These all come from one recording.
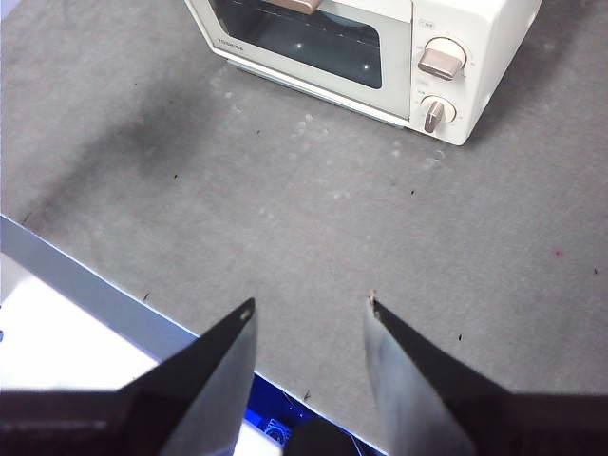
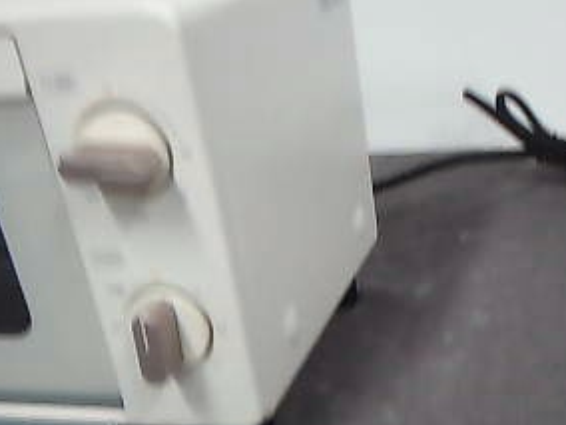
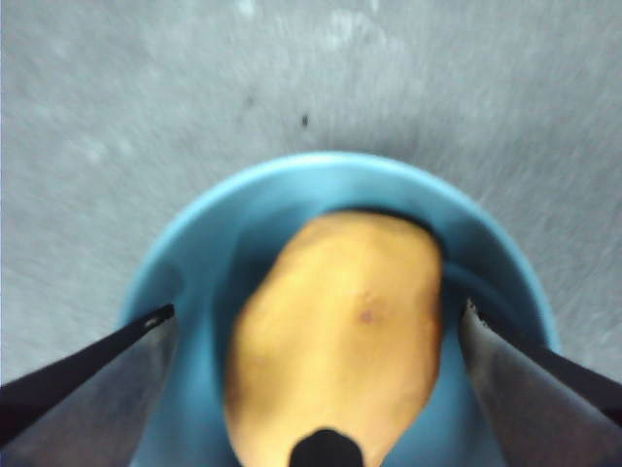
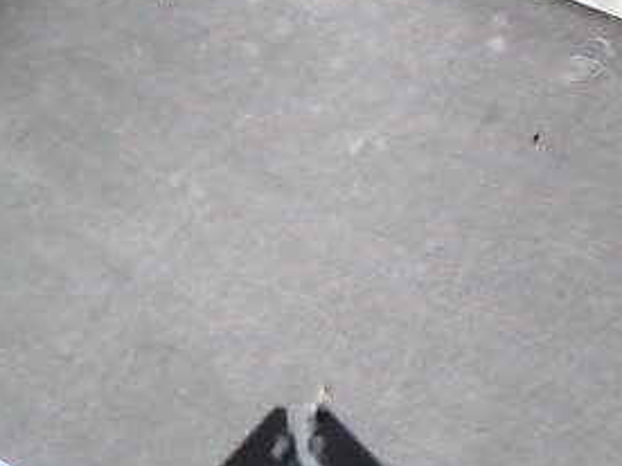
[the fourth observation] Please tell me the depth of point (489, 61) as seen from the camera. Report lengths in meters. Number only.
0.505

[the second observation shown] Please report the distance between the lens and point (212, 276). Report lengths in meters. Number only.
0.352

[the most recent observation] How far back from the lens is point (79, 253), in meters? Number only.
0.504

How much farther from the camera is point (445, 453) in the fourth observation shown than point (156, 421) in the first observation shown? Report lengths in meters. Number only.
0.378

